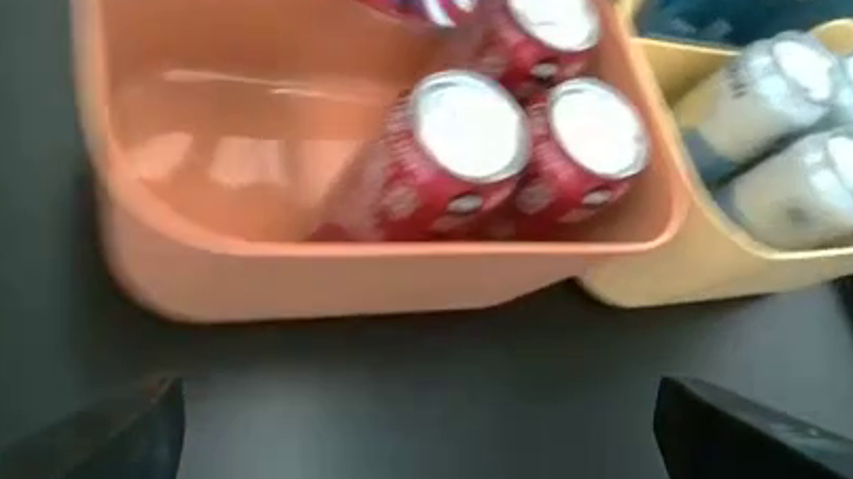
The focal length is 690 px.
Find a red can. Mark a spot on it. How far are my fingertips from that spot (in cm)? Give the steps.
Where the fingertips would meet: pixel (422, 405), depth ≈ 10.9 cm
Red can: pixel (427, 181), depth ≈ 28.2 cm
Forward = object depth - fingertip depth = 28.2 - 10.9 = 17.3 cm
Right of the fingertips ≈ 1.9 cm
Down from the fingertips ≈ -6.2 cm
Straight-line distance = √(forward² + right² + down²) = √(17.3² + 1.9² + (-6.2)²) = 18.5 cm
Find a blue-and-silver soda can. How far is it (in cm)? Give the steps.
Position in the image: (762, 100)
Edges: (733, 60), (782, 140)
Size in the image = √((782 - 733)² + (140 - 60)²) = 94 px
Actual size ≈ 6.0 cm
Distance from the camera = focal length × actual size / size in the image = 690 × 6.0 / 94 = 44.0 cm
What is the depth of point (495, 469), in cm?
37.2
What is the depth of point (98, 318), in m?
0.32
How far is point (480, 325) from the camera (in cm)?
40.5
